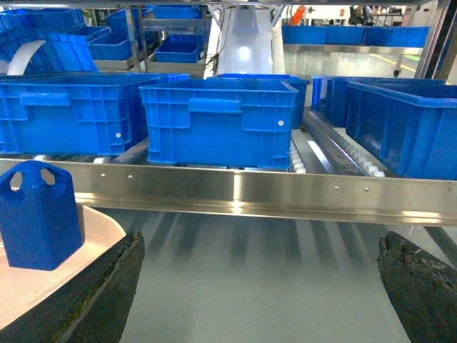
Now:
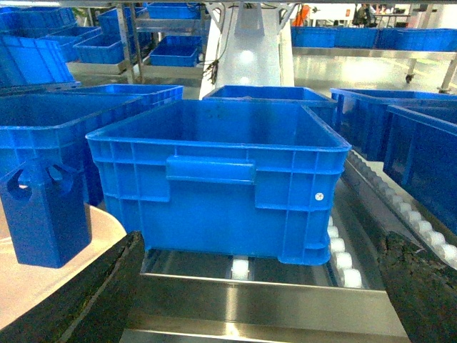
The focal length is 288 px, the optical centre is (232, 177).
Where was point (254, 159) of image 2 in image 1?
[240, 98]
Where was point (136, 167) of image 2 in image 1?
[170, 106]
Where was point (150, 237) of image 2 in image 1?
[176, 154]
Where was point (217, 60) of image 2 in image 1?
[217, 54]
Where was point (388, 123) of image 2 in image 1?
[348, 96]
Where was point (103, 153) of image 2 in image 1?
[149, 97]
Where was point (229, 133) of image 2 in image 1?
hidden
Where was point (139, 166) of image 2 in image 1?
[172, 105]
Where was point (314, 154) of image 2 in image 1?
[276, 95]
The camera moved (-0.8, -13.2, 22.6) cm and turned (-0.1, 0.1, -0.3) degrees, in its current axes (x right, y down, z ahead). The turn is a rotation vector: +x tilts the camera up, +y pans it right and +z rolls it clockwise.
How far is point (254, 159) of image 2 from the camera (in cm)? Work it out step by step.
Match in image 1: (240, 98)
Lens distortion: small
Without the rotation = (240, 98) rotated by (0.1, -0.1, 0.3) degrees = (240, 98)
Disparity in y = 98 − 159 = -61 px
Pixels from centre = 98 − 177 = -79 px
Depth = (focal length × move down − pixels from centre × move ahead) / disparity = (288 × (-13.2) − (-79) × 22.6) / (-61) = (-3801.6 − (-1785.4)) / (-61) = -2016.2 / (-61) = 33.1 cm
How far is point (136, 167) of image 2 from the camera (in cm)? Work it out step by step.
Match in image 1: (170, 106)
Lens distortion: small
Without the rotation = (170, 106) rotated by (0.1, -0.1, 0.3) degrees = (170, 105)
Disparity in y = 105 − 167 = -62 px
Pixels from centre = 105 − 177 = -72 px
Depth = (focal length × move down − pixels from centre × move ahead) / disparity = (288 × (-13.2) − (-72) × 22.6) / (-62) = (-3801.6 − (-1627.2)) / (-62) = -2174.4 / (-62) = 35.1 cm
